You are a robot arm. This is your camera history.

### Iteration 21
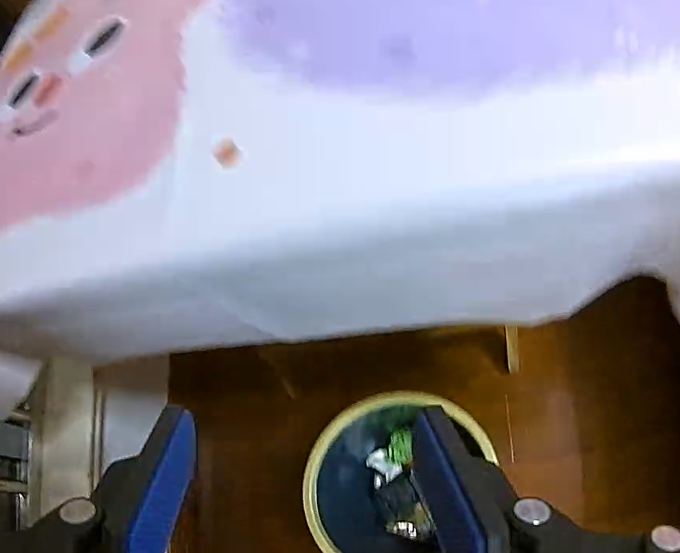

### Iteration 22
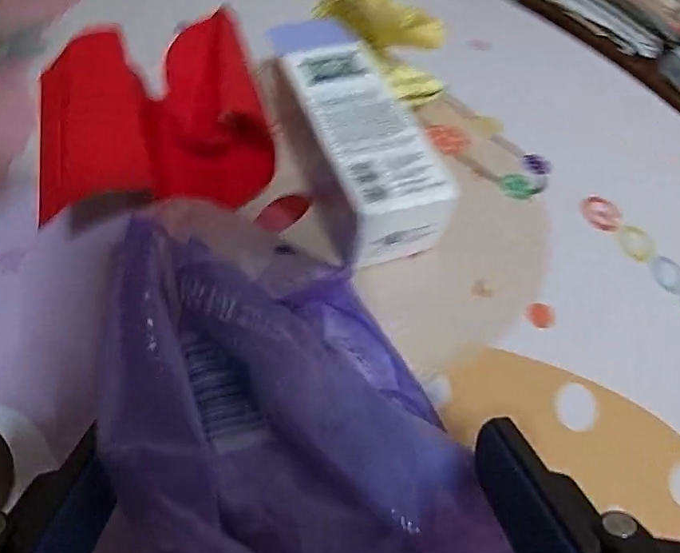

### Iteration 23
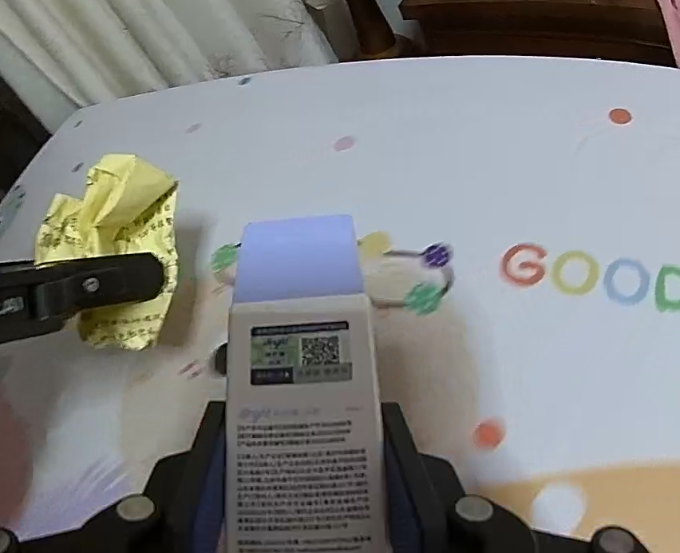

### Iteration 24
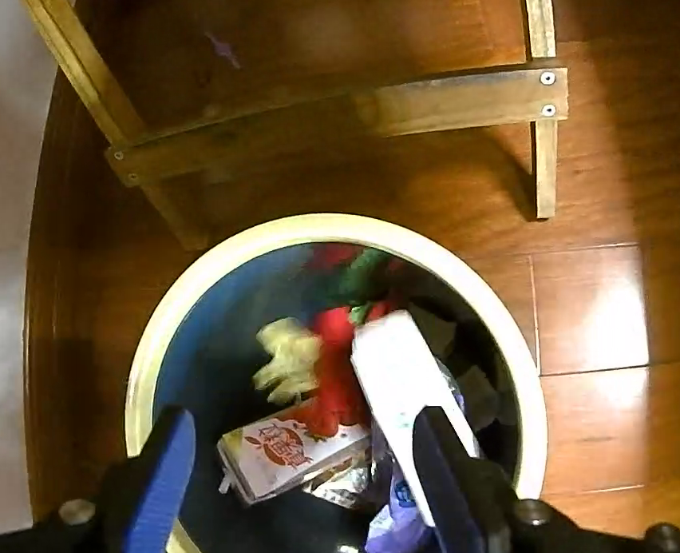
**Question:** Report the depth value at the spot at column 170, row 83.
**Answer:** 63.4 cm.

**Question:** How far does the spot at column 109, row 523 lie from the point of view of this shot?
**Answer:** 6.9 cm.

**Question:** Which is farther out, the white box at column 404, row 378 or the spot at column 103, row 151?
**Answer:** The spot at column 103, row 151.

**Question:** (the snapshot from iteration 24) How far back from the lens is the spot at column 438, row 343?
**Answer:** 39.3 cm.

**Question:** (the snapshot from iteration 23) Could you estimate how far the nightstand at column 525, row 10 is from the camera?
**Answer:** 65.3 cm.

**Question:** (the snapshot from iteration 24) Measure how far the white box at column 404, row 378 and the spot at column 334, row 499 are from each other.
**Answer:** 19.4 cm.

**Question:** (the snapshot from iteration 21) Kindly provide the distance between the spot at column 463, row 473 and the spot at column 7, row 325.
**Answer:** 32.4 cm.

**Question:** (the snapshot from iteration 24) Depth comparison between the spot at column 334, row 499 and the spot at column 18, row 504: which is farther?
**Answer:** The spot at column 18, row 504.

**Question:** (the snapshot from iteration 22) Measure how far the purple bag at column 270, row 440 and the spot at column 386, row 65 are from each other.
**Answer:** 15.8 cm.

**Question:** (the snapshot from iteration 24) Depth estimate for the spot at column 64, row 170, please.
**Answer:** 61.9 cm.

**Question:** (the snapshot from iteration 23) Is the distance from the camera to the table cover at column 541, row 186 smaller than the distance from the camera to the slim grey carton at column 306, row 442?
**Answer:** Nope.

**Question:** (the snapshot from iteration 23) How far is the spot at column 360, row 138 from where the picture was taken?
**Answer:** 27.5 cm.

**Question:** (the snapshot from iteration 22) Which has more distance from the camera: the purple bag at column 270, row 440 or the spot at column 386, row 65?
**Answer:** The spot at column 386, row 65.

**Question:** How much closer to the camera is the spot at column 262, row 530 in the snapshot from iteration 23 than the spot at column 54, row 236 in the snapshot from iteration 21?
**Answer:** 17.5 cm.

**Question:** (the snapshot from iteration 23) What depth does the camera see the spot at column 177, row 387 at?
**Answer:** 22.0 cm.

